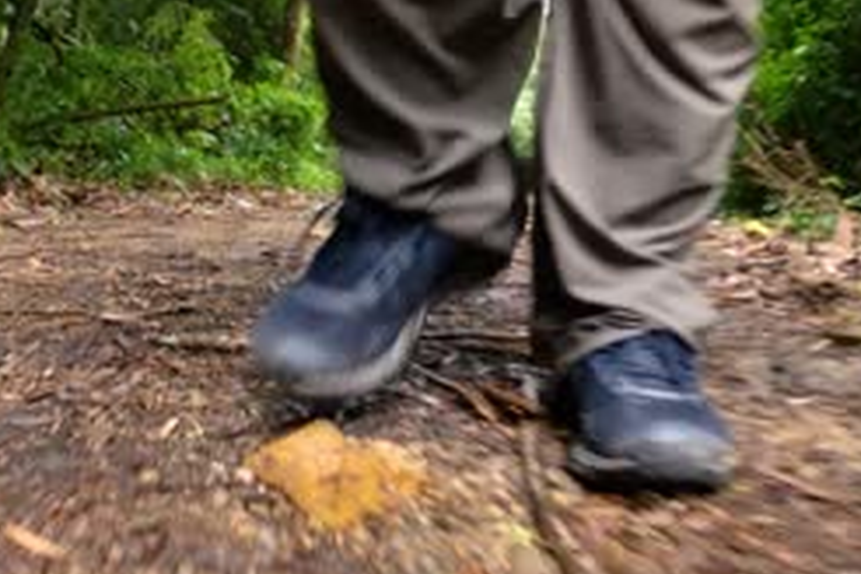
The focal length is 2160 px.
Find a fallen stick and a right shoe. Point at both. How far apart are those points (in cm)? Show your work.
Fallen stick: at (544, 509), depth: about 137.3 cm
Right shoe: at (362, 302), depth: about 150.3 cm
Gap in the image plane: about 17.9 cm
Depth gap = 150.3 - 137.3 = 13.0 cm
Straight-line distance = sqrt(gap in the image plane^2 + depth gap^2) = sqrt(17.9^2 + 13.0^2) = 22.1 cm
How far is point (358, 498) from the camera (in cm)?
134.4
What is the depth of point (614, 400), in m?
1.461
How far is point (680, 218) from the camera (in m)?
1.572
